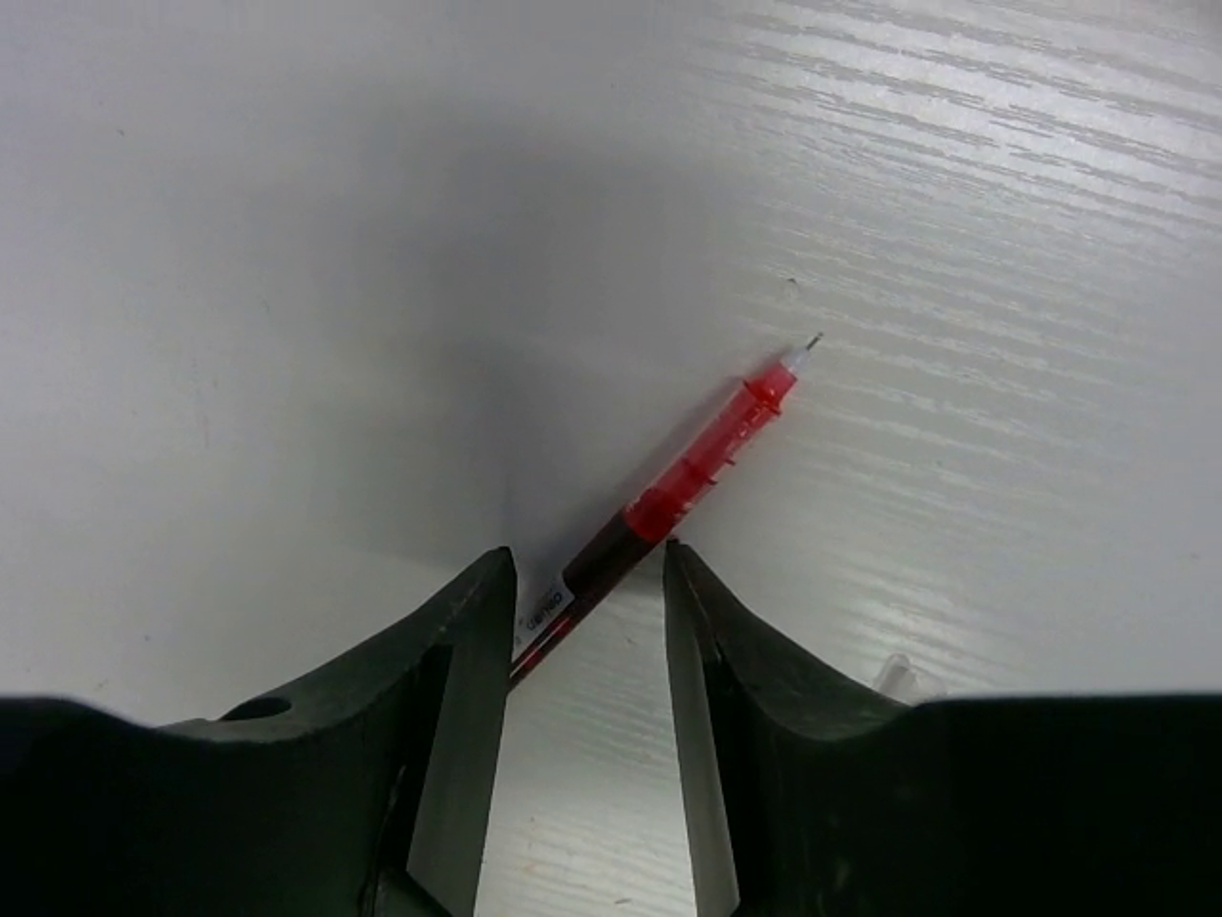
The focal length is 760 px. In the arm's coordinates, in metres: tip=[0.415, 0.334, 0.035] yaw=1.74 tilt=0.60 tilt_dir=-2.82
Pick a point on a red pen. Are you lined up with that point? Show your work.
Red pen: pixel (692, 476)
Where the gripper would land if lowered straight down: (589, 557)
Error right in the picture: about 0.019 m
Error up in the picture: about 0.017 m
Picture right, in the arm's axes = (cos(yaw), sin(yaw)) = (cos(1.74), sin(1.74)) = (-0.168, 0.986)
Picture up, in the arm's axes = (-sin(yaw), cos(yaw)) = (-0.986, -0.168)
Move = error right * picture right + error up * picture up = 0.019 * (-0.168, 0.986) + 0.017 * (-0.986, -0.168) = (-0.020, 0.016) m
Target = tip + move = (0.415, 0.334) + (-0.020, 0.016) = (0.395, 0.350) m
Distance to move = sqrt((-0.020)^2 + 0.016^2) = 0.026 m
Lined up (within 0.02 m)? 0.026 >= 0.02, so no
